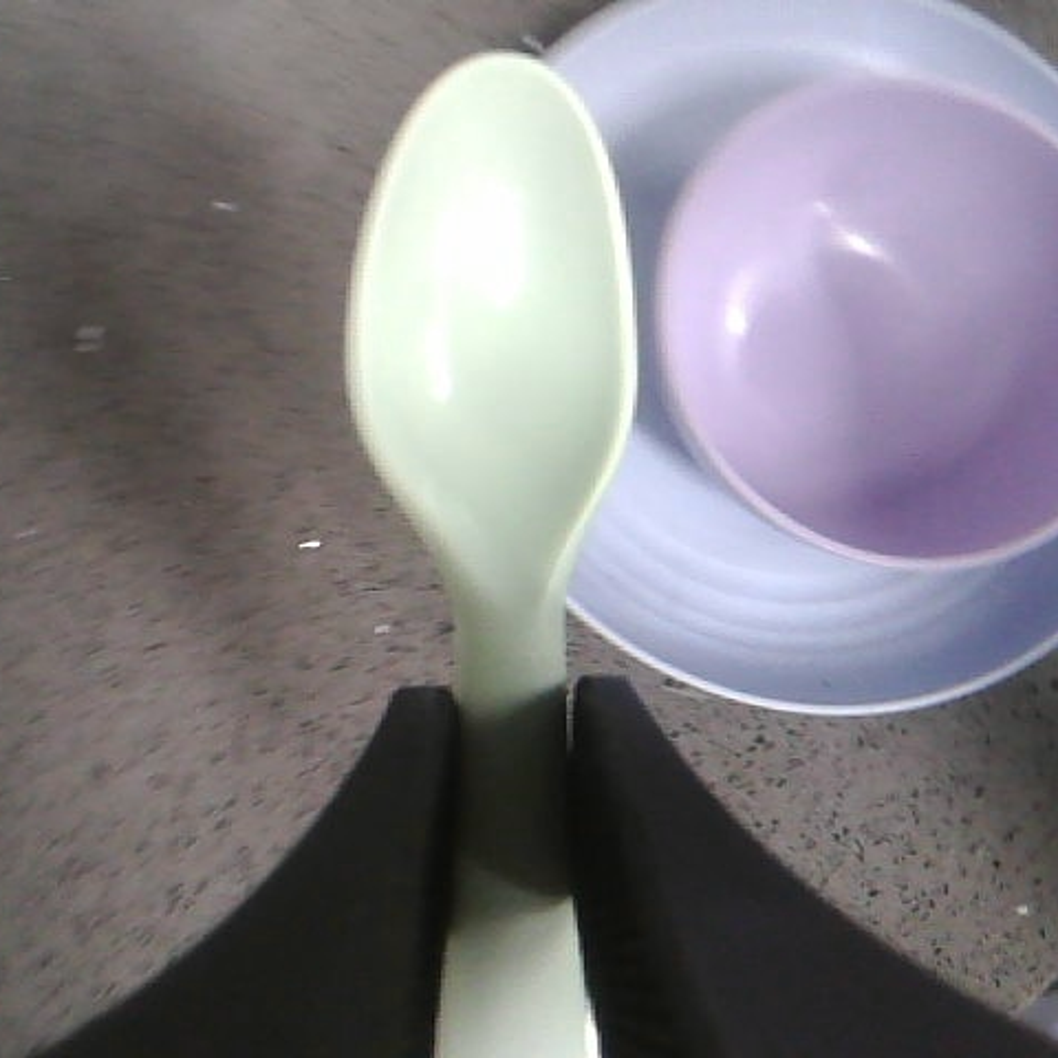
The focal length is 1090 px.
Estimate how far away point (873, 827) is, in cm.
31.4
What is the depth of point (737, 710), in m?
0.31
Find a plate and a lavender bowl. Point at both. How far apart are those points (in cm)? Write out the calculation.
Plate: pixel (743, 611), depth ≈ 30.8 cm
Lavender bowl: pixel (911, 331), depth ≈ 32.4 cm
Offset in the image plane ≈ 9.7 cm
Depth offset = 32.4 - 30.8 = 1.6 cm
Total distance = √(offset in the image plane² + depth offset²) = √(9.7² + 1.6²) = 9.8 cm
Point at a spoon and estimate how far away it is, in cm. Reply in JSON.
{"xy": [490, 336], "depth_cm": 12.4}
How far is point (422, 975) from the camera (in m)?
0.07
